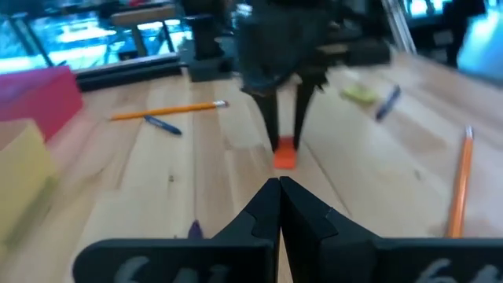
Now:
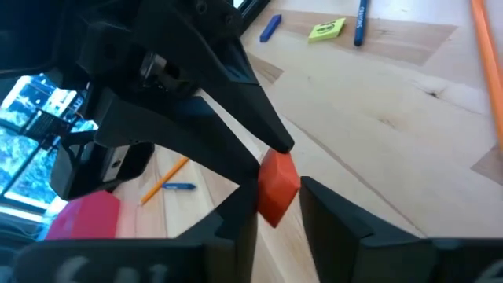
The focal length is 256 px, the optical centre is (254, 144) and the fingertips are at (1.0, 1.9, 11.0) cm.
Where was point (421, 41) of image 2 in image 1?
[423, 140]
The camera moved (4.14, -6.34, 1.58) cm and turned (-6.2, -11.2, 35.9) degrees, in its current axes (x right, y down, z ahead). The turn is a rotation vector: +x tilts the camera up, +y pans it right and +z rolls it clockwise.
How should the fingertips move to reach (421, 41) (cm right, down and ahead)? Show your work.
In image 1: (423, 140)
Lens distortion: small
Corrected for the turn = (423, 140) rotated by (6.2, 11.2, -35.9) degrees = (457, -25)
Shift in y = -25 - 41 = -66 px
Pixels from centre = -25 - 144 = -169 px
Depth = (focal length × move down - pixels from centre × move ahead) / shift = (256 × (-6.34) - (-169) × 1.58) / (-66) = (-1623.04 - (-267.02)) / (-66) = -1356.02 / (-66) = 20.5 cm
Right of the camera ≈ 13.6 cm
Down from the camera ≈ -8.4 cm
Offset = (right, down, depth) - fingertips = (13.6, -8.4, 20.5) - (1.0, 1.9, 11.0) = (12.6, -10.3, 9.5) cm
Between the fingers? no
